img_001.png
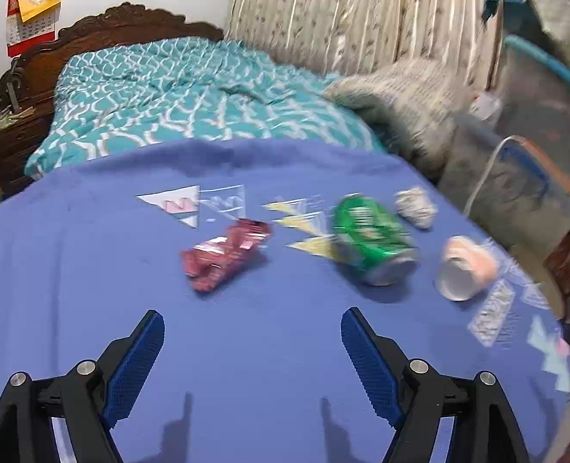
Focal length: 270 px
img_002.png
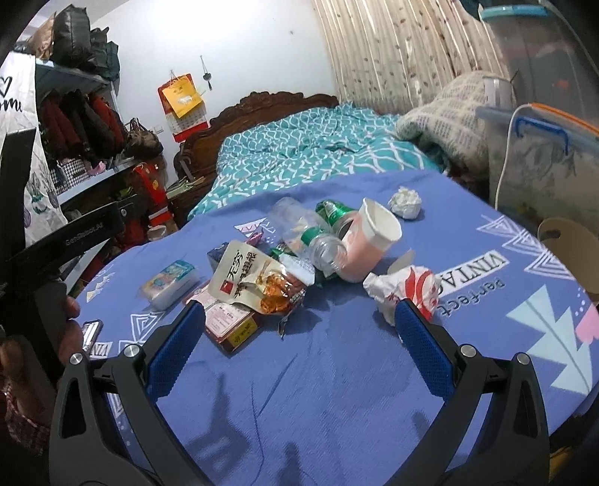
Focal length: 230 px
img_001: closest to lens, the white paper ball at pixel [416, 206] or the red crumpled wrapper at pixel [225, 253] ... the red crumpled wrapper
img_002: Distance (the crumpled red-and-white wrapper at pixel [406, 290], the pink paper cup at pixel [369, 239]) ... 67 millimeters
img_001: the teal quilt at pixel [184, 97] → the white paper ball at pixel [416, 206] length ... 808 millimeters
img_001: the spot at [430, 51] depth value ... 949 millimeters
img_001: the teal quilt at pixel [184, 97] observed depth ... 793 millimeters
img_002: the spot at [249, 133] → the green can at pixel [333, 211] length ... 1949 millimeters
